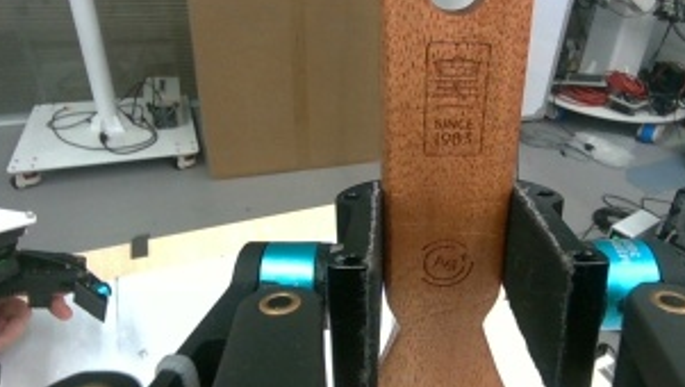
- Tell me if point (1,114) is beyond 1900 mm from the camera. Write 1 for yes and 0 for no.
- 1
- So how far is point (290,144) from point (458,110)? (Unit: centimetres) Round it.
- 202 cm
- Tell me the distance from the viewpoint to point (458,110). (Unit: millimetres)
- The depth is 89 mm.
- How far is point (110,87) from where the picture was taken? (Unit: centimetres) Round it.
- The camera is 207 cm from point (110,87).
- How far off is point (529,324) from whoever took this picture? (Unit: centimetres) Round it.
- 9 cm, roughly.
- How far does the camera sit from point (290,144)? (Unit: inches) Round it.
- Maybe 82 in.
